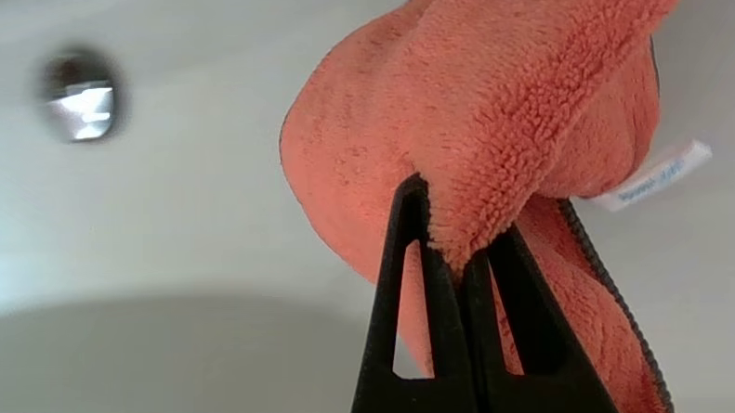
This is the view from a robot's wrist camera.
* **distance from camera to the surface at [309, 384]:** 360 mm
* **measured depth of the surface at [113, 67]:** 427 mm
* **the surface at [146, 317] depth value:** 454 mm
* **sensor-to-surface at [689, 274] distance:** 266 mm
